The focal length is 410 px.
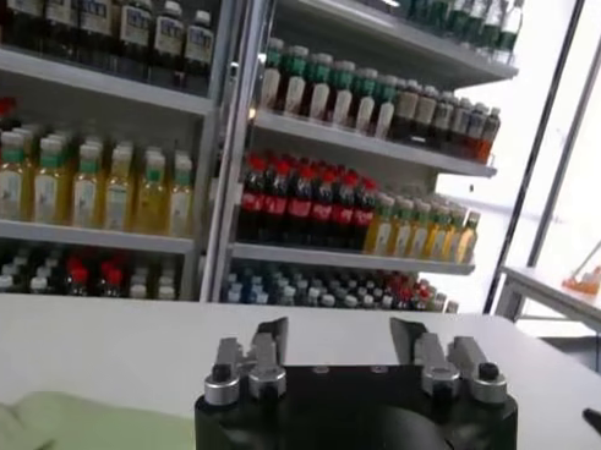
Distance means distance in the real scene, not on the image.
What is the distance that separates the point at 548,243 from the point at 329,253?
1.923 meters

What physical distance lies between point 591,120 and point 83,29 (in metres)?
2.584

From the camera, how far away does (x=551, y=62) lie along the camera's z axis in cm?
205.5

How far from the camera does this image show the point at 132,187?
101.7cm

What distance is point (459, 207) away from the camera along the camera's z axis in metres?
1.417

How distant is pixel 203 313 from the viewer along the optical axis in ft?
1.746

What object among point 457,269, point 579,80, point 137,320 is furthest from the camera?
point 579,80

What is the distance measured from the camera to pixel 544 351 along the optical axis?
0.651 metres

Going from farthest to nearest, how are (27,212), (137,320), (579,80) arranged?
1. (579,80)
2. (27,212)
3. (137,320)

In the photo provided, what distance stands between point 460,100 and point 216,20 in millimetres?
805

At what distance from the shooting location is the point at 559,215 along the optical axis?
2.407m

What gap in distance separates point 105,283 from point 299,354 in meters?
0.727

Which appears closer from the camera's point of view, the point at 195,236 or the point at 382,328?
the point at 382,328

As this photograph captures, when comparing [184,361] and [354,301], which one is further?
[354,301]

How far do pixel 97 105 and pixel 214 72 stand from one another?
0.453 meters

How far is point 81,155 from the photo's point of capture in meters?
0.952

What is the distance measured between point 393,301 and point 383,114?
2.005 feet

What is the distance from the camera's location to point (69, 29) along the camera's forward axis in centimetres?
91.2

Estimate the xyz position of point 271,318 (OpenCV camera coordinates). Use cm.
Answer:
(-4.0, 12.9, 56.0)

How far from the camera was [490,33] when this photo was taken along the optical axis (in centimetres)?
129.5

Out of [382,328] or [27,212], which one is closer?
[382,328]

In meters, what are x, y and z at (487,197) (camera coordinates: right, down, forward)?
(1.022, -0.150, 2.158)

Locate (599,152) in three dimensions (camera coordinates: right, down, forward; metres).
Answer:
(1.830, -0.446, 2.387)
